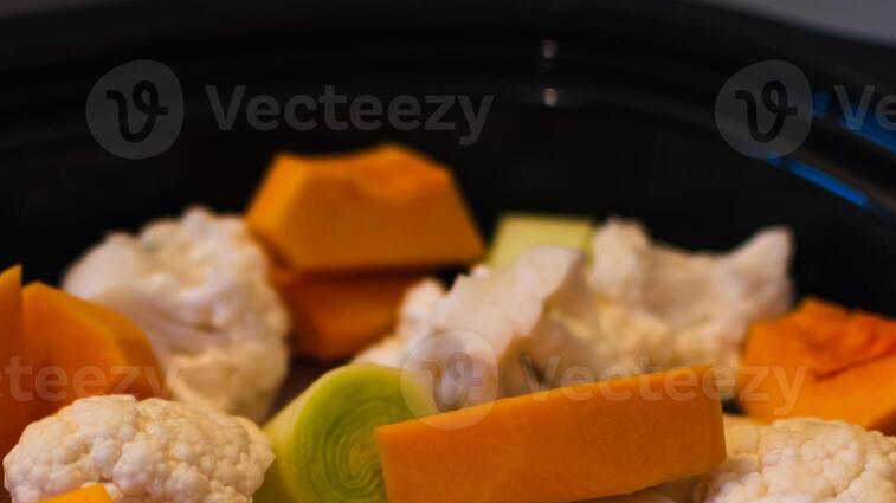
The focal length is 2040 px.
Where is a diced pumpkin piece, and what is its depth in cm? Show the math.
Location: (556, 445)
Endpoints: (386, 474), (723, 418)
Size in the image = sqrt((723 - 386)**2 + (474 - 418)**2) = 342 px
Real size ~ 4.8 cm
Distance from the camera = focal length * real size / size in the image = 2040 * 4.8 / 342 = 28.6 cm
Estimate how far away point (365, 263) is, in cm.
33.7
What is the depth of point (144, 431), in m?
0.280
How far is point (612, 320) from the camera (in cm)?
32.3
